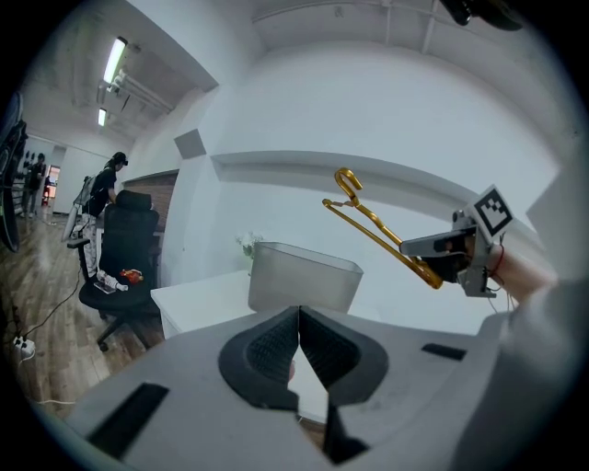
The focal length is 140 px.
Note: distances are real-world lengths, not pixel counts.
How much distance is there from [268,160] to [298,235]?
527mm

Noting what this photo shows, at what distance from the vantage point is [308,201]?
0.780 metres

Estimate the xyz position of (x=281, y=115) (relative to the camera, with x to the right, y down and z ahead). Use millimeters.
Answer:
(-87, -746, 704)

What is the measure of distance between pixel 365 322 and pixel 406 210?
0.785m

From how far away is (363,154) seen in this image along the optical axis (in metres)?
0.553

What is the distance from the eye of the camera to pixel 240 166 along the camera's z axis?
959mm

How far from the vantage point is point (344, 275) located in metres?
0.350

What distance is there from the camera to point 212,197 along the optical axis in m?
0.985

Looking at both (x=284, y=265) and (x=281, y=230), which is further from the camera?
(x=281, y=230)

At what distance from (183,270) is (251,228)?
25.20 inches

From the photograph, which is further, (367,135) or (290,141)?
(290,141)

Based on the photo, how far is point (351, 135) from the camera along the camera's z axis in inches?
22.49

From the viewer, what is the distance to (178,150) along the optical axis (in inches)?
45.41

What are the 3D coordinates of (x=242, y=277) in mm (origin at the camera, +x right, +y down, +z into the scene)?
(-283, 228, 704)

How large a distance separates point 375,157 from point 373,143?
8.4cm

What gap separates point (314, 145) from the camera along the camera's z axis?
2.061ft

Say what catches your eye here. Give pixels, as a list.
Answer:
- hanger [377,235]

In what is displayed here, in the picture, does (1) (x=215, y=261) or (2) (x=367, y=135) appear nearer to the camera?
(2) (x=367, y=135)
